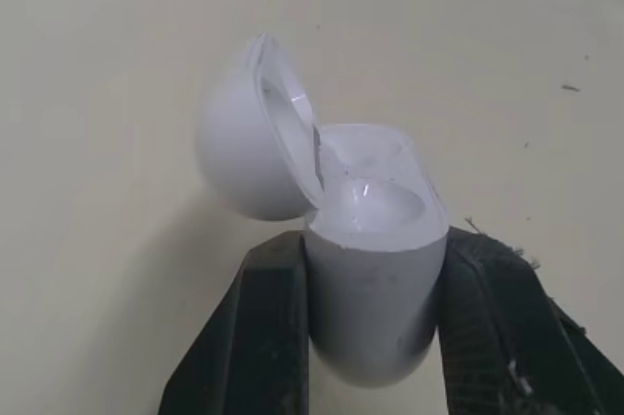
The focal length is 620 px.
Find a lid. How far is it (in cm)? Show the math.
Position in the image: (256, 135)
Opposite edges: (236, 56), (275, 219)
Size in pixels = sqrt((275 - 236)^2 + (219 - 56)^2) = 168 px
True size ≈ 2.4 cm
Distance = focal length * true size / size in pixels = 620 * 2.4 / 168 = 8.9 cm
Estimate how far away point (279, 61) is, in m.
0.099
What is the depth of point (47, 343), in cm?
12.9
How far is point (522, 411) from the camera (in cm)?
6.1
